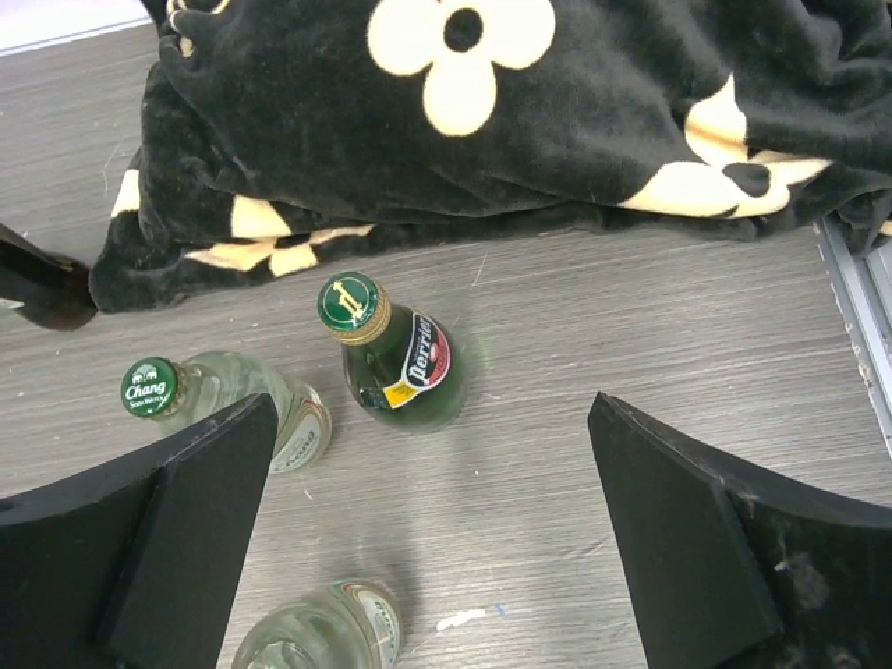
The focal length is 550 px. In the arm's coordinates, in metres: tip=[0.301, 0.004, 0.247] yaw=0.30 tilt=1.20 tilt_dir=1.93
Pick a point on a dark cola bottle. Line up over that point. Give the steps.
Dark cola bottle: at (45, 289)
Where the gripper would land: (486, 477)
Offset right in the picture ≈ -0.320 m
Offset up in the picture ≈ 0.133 m
Picture right, in the arm's axes = (cos(yaw), sin(yaw)) = (cos(0.30), sin(0.30)) = (0.955, 0.296)
Picture up, in the arm's axes = (-sin(yaw), cos(yaw)) = (-0.296, 0.955)
Move = offset right · picture right + offset up · picture up = -0.320 · (0.955, 0.296) + 0.133 · (-0.296, 0.955) = (-0.345, 0.032) m
Target = tip + move = (0.301, 0.004) + (-0.345, 0.032) = (-0.044, 0.036) m
Distance to move = √((-0.345)² + 0.032²) = 0.346 m
Already lined up (within 0.02 m)? 0.346 ≥ 0.02, so no
